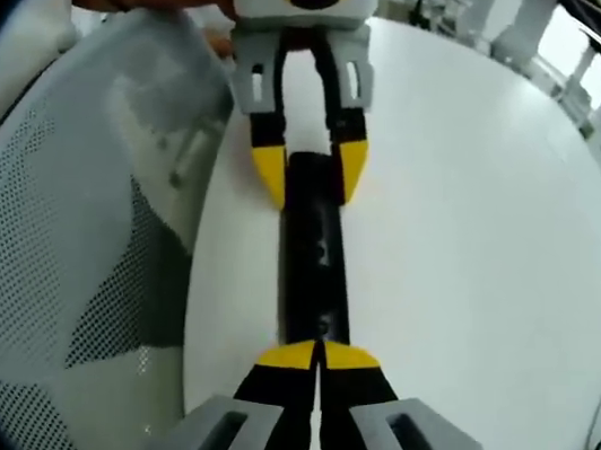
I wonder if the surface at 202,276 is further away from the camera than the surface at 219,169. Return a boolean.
false
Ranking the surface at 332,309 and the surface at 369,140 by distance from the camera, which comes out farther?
the surface at 369,140
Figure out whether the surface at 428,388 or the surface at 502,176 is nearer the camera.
the surface at 428,388
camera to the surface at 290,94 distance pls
24.6 centimeters
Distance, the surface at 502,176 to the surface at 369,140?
17.8 centimeters
